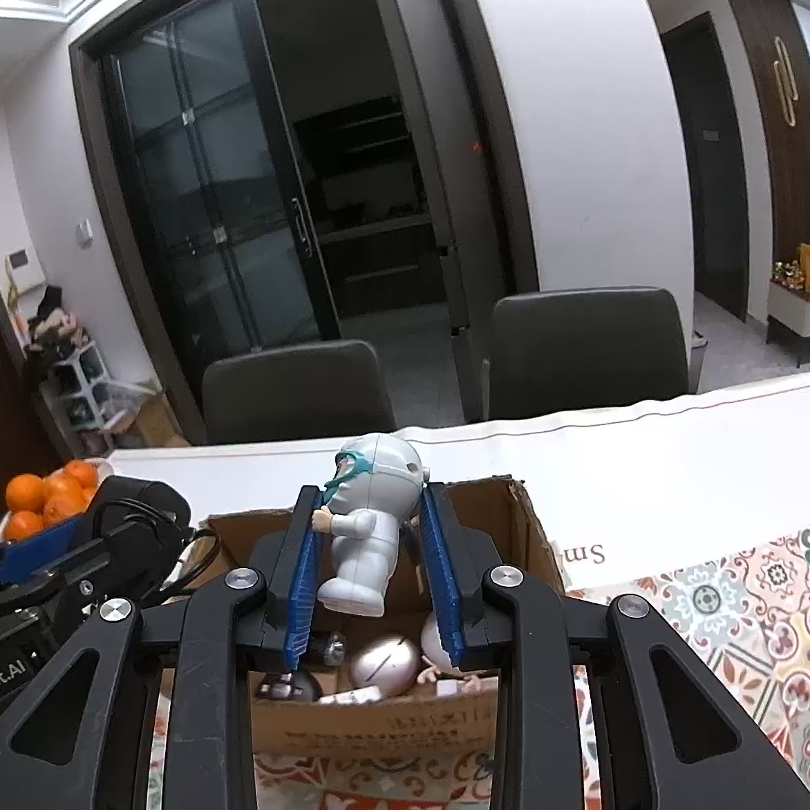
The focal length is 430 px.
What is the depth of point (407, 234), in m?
3.091
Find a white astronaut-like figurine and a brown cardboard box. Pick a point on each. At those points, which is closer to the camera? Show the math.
White astronaut-like figurine: pixel (373, 493), depth ≈ 10.9 cm
Brown cardboard box: pixel (416, 723), depth ≈ 17.1 cm
Depths: 10.9 < 17.1
Closer to the camera: white astronaut-like figurine
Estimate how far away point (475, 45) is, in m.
0.931
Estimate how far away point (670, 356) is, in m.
0.622
